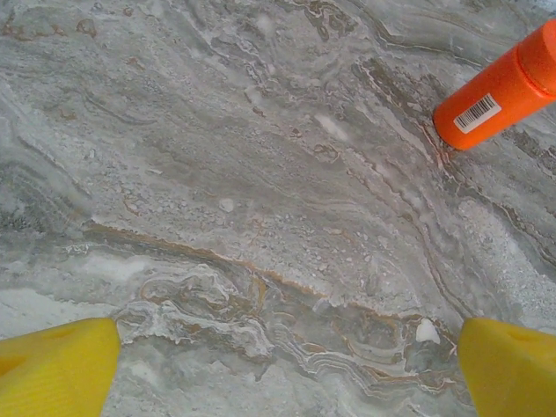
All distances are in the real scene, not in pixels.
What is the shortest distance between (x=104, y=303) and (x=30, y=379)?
157mm

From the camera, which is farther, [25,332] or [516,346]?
[25,332]

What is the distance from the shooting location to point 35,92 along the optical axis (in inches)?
9.08

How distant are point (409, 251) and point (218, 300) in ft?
0.52

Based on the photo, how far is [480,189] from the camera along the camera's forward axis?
321 millimetres

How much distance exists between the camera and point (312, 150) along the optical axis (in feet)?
0.92

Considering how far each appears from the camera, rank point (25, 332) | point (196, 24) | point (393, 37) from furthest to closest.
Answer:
point (393, 37) → point (196, 24) → point (25, 332)

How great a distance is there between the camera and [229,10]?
29.8 centimetres

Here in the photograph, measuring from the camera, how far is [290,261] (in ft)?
0.81

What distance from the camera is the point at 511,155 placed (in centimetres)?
34.7

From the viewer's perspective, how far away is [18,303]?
194mm

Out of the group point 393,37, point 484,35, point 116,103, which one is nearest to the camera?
point 116,103

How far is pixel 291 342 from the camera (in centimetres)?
23.1

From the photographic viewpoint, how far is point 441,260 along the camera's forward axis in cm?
28.4

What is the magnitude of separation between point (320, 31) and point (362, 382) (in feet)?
0.98

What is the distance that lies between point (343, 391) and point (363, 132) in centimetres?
20.5

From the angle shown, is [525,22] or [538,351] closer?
[538,351]

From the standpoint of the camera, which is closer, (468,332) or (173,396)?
(468,332)

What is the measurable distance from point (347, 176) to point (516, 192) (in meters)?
0.19

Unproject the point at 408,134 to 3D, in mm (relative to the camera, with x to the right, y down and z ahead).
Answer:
(120, -68, 315)

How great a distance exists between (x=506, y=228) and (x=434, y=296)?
11.1cm

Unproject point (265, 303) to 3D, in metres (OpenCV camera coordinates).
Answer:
(-0.009, 0.064, 0.233)

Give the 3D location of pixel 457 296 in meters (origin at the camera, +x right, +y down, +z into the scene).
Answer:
(0.147, 0.072, 0.279)
